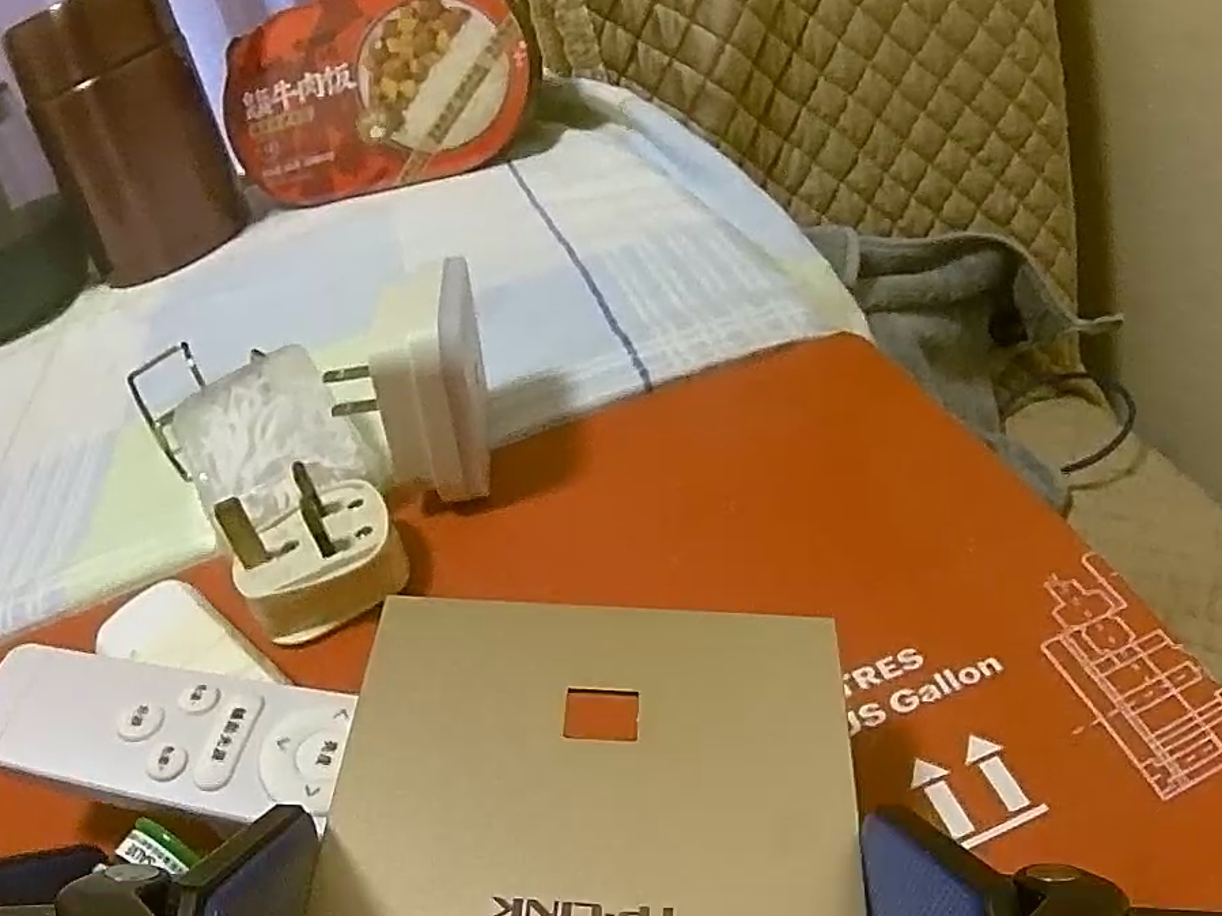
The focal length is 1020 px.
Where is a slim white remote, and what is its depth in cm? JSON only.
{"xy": [113, 730], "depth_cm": 22.6}
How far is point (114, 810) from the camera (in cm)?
25.9
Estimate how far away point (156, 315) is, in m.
0.538
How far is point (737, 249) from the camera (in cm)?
41.7
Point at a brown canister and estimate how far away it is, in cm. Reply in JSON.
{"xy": [105, 74], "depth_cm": 51.6}
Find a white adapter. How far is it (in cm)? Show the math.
Position in the image: (332, 559)
Edge pixels: (236, 589), (386, 507)
Size in pixels = sqrt((386 - 236)^2 + (589 - 507)^2) = 171 px
True size: about 5.1 cm
Distance from the camera = focal length * true size / size in pixels = 1020 * 5.1 / 171 = 30.4 cm
